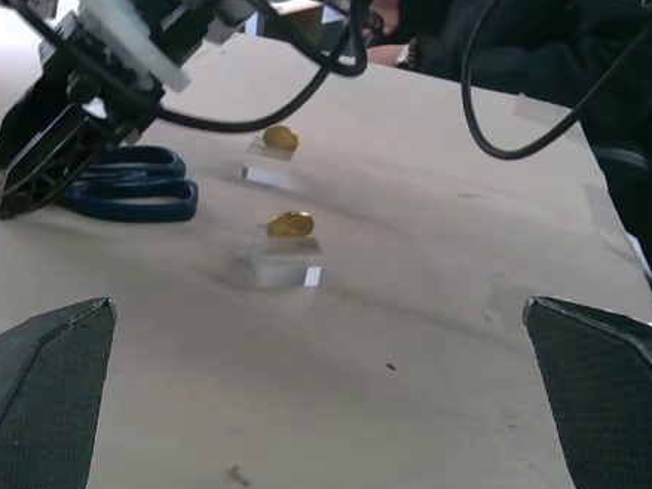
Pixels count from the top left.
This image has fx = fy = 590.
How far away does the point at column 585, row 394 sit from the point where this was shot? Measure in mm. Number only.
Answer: 87
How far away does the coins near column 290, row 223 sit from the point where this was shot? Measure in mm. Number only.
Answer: 281
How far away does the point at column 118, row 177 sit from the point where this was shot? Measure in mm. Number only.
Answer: 319
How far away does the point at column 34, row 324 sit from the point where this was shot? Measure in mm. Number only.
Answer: 80
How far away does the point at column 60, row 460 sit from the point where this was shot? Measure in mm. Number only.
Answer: 72
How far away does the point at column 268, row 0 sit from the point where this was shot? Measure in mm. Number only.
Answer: 286
